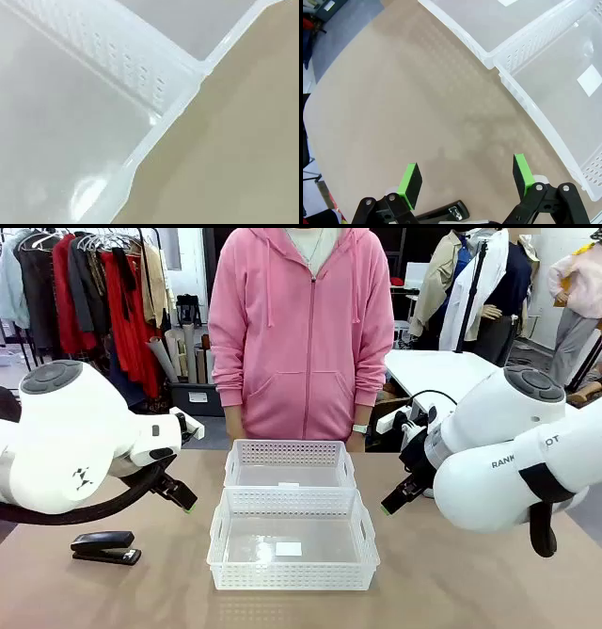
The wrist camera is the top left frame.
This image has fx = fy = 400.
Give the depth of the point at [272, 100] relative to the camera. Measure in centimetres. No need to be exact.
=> about 27 centimetres
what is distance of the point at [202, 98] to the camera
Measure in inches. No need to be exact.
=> about 11 inches
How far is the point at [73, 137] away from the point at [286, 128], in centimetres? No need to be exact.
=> about 15 centimetres
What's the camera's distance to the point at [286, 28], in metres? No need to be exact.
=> about 0.29 metres
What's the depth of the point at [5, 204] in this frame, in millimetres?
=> about 258 millimetres
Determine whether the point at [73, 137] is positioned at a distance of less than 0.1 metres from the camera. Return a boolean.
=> false
